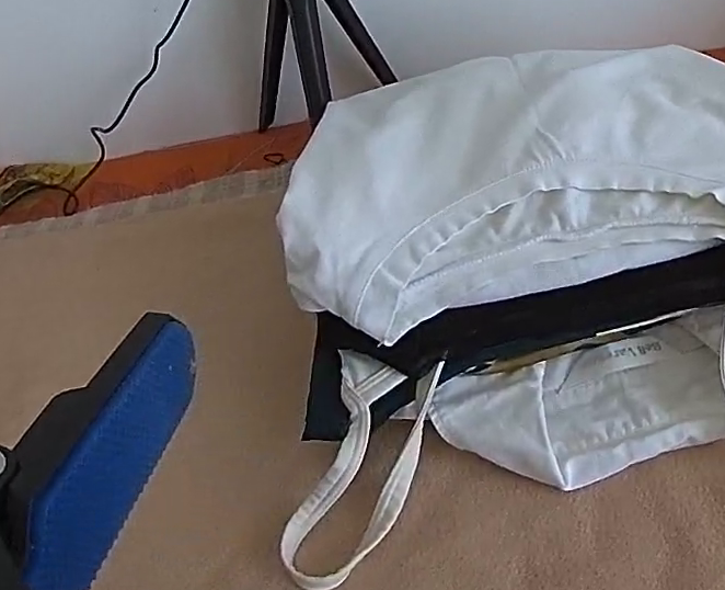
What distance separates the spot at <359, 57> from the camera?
roughly 21.2 inches
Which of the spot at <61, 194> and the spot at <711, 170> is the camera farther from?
the spot at <61, 194>
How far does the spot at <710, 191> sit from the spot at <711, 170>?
roughly 0.8 inches
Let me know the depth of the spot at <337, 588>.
roughly 10.8 inches
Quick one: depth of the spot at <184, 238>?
roughly 18.5 inches
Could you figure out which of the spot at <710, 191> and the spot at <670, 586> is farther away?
the spot at <710, 191>
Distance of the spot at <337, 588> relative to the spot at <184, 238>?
roughly 11.0 inches
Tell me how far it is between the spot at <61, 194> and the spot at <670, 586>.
roughly 21.7 inches
